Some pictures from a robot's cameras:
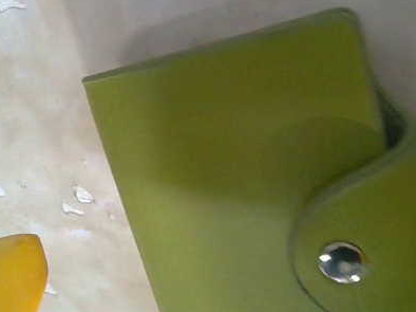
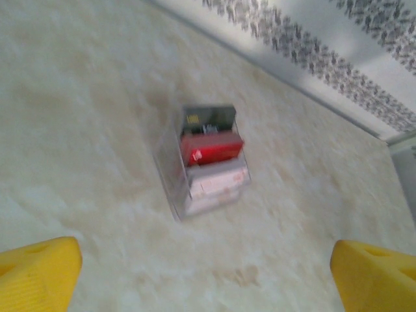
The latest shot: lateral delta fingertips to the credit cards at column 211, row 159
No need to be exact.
That's 7 millimeters to the right.

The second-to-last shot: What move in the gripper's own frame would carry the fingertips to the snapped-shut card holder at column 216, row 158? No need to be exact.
8 millimeters to the left, 18 millimeters up and 12 millimeters forward to reach the snapped-shut card holder at column 216, row 158.

